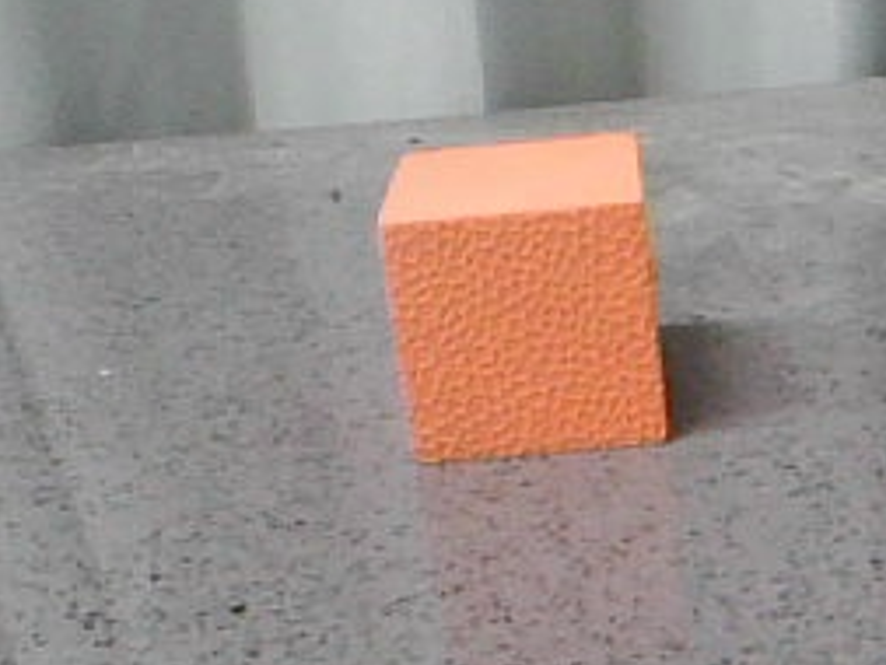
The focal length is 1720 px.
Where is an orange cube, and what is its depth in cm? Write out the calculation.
Location: (527, 299)
Edges: (390, 312), (655, 285)
Size in pixels = √((655 - 390)² + (312 - 285)²) = 266 px
Actual size ≈ 6.0 cm
Depth = focal length × actual size / size in pixels = 1720 × 6.0 / 266 = 38.8 cm
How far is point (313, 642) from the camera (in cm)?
33.3
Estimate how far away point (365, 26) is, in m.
0.711
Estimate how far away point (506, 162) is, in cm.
41.8
